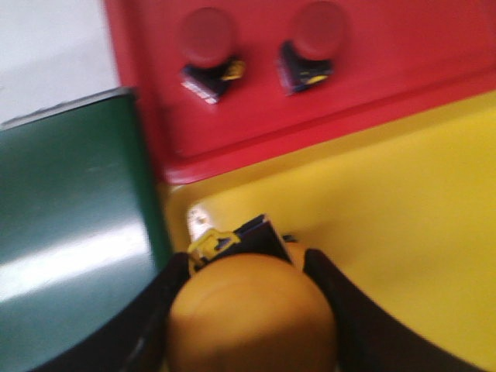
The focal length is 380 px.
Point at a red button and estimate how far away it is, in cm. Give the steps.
Position in the image: (207, 31)
Edges: (179, 37), (235, 37)
Size in pixels = 235 - 179 = 56 px
Physical size: about 3.5 cm
Depth = focal length * physical size / size in pixels = 380 * 3.5 / 56 = 23.8 cm
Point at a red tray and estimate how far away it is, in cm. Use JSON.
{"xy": [415, 56], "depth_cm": 33.0}
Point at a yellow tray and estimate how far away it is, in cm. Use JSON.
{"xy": [395, 198], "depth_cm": 31.4}
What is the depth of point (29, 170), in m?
0.234
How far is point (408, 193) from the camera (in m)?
0.315
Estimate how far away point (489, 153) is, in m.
0.324
